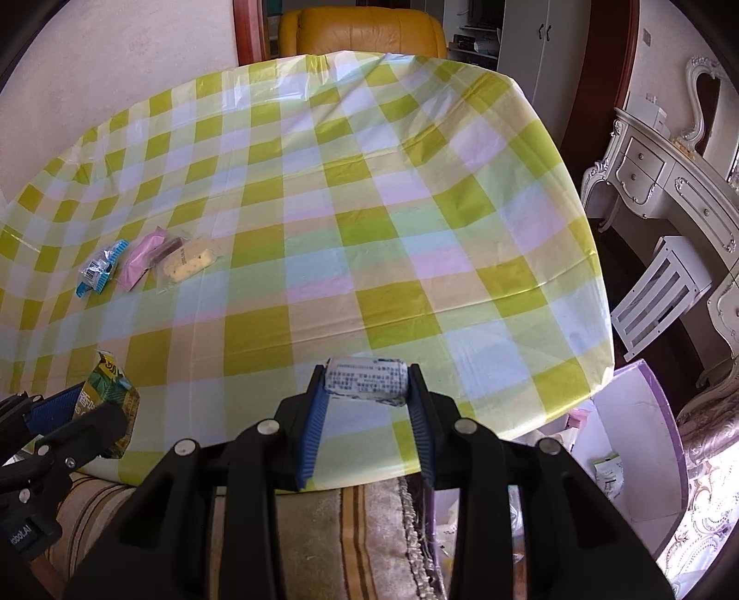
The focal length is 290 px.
Input: Estimate the actual length of the small white wrapped snack at <366, 380>. Report lengths in metres.
Output: close to 0.032m
Input: Any idea how far the striped cushion at <369, 530> is from the small white wrapped snack at <366, 380>? Report lengths in metres.
Output: Roughly 0.106m in a straight line.
Input: closest to cam between the striped cushion at <369, 530> and the small white wrapped snack at <366, 380>?
Output: The nearer one is the small white wrapped snack.
